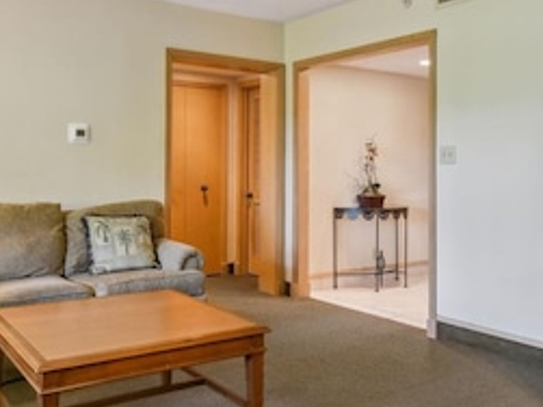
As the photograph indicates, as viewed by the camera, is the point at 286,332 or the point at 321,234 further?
the point at 321,234

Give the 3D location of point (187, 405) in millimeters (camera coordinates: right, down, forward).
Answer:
(-430, 1006, 2960)

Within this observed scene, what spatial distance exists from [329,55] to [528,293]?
8.45ft

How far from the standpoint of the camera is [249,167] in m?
6.66

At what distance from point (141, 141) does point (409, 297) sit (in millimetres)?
2880

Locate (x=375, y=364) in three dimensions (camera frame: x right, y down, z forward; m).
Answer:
(0.63, 0.98, 3.65)

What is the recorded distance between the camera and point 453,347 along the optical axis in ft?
13.3

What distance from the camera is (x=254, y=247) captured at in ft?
21.6

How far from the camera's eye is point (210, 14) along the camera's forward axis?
5096 mm

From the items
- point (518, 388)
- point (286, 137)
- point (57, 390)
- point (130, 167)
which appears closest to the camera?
point (57, 390)

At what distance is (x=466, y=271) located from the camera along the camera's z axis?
407cm

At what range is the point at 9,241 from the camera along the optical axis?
3.76 metres

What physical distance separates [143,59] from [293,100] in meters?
1.52

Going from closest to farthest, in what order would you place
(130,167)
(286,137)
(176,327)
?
(176,327) → (130,167) → (286,137)

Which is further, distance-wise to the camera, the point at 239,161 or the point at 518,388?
the point at 239,161

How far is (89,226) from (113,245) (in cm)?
23

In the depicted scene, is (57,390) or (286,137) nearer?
(57,390)

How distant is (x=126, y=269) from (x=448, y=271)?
2237 mm

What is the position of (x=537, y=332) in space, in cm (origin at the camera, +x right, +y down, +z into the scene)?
(161, 78, 367)

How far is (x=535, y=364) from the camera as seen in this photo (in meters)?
3.65

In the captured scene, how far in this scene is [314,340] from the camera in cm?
412

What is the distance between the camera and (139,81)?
15.4 ft

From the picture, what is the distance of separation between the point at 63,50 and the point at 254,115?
8.80ft
